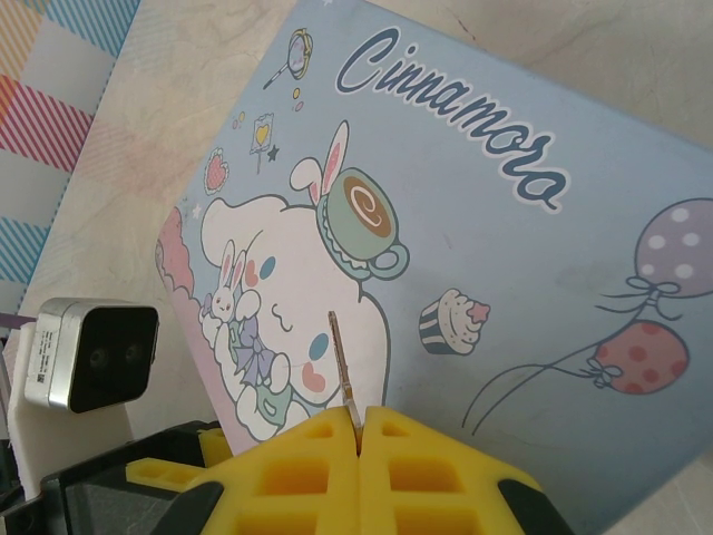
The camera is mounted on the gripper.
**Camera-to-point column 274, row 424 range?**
12.3 cm

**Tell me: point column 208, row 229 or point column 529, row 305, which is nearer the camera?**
Point column 529, row 305

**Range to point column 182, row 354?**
29.9 cm

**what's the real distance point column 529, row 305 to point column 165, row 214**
34.0 cm

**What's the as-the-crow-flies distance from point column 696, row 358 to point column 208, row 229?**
14.7 cm

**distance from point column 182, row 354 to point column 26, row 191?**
47.6 cm

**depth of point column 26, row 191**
59.7 cm

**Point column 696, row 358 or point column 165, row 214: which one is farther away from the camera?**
Point column 165, row 214

